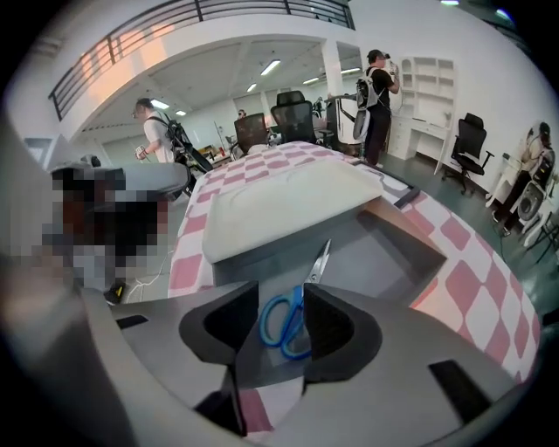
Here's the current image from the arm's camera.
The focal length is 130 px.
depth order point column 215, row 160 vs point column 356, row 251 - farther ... Point column 215, row 160.
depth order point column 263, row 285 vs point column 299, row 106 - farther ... Point column 299, row 106.
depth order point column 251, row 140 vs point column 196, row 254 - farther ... Point column 251, row 140.
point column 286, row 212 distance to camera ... 165 mm.
